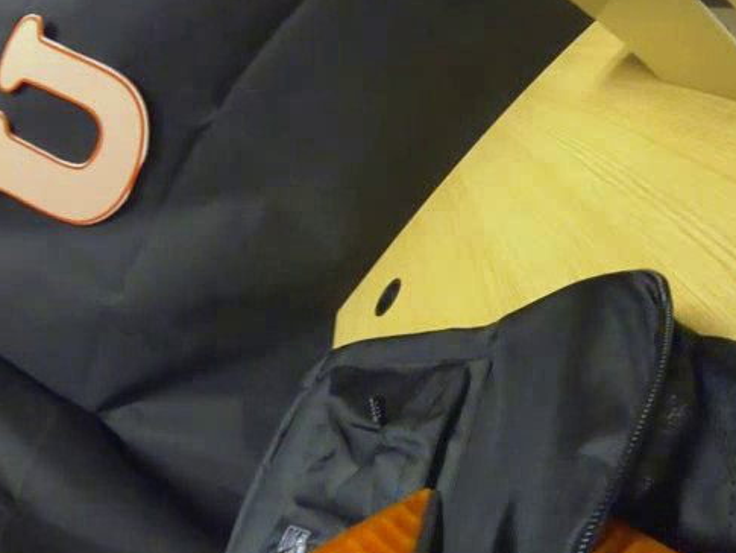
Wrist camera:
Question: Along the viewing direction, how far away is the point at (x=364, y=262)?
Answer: 758 mm

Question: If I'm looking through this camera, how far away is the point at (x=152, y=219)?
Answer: 702 mm

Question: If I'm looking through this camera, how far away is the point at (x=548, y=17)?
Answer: 539 mm

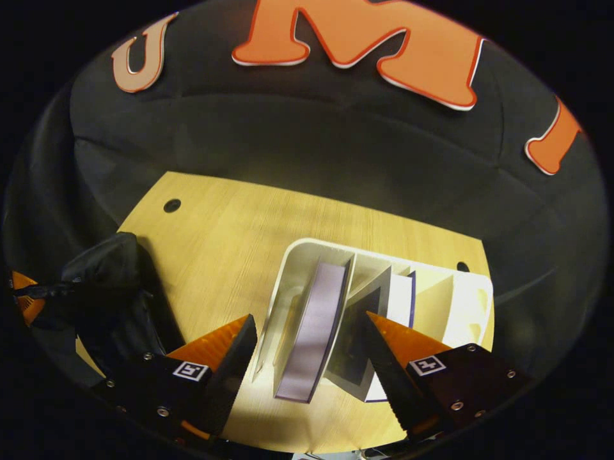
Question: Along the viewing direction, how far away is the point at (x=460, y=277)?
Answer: 240 mm

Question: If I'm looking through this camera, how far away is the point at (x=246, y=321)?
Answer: 133 mm

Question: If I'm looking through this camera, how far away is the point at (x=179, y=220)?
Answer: 478 mm

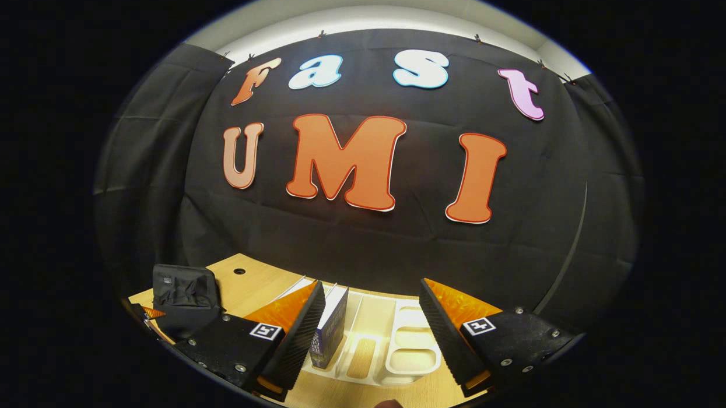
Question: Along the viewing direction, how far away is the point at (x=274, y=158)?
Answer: 623 mm

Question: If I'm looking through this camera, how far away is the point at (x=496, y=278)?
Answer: 525 mm

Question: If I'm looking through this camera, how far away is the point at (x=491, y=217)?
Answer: 491 mm

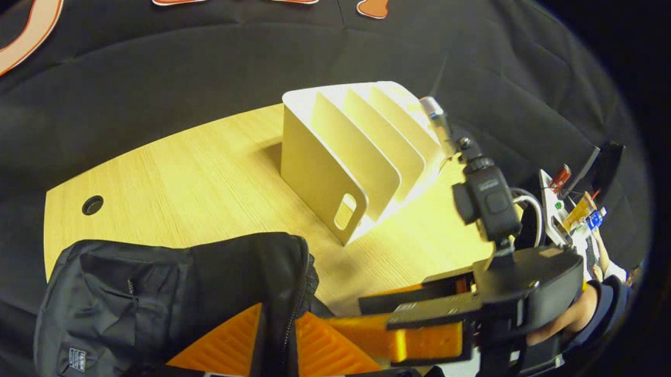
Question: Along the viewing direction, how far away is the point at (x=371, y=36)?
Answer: 688 mm

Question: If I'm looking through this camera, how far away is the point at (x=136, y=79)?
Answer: 333 mm

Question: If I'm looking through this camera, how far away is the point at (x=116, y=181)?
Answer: 387 mm

